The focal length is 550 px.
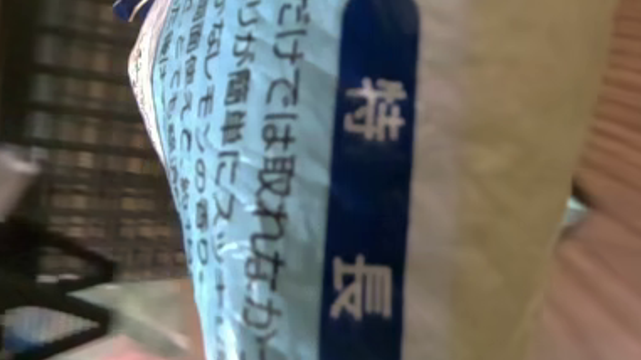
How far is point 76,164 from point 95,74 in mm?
91

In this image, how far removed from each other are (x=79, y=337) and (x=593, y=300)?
0.281 metres

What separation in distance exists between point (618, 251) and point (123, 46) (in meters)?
0.445

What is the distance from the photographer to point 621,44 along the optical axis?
0.705 feet

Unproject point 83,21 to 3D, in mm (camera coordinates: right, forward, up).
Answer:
(-213, 481, 143)

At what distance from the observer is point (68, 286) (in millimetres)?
414

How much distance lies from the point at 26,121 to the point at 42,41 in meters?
0.077

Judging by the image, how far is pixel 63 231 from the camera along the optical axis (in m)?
0.553

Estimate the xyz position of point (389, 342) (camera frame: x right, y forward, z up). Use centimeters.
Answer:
(0.8, 6.6, -1.9)

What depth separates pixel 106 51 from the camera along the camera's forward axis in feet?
1.637

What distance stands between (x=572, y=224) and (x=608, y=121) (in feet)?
0.148

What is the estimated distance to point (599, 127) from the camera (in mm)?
222

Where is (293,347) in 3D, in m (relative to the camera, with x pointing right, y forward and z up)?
(-0.003, 0.067, -0.020)

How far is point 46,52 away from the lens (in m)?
0.481

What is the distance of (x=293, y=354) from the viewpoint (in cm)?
6.7

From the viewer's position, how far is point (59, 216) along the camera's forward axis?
545mm

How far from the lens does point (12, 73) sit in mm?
471
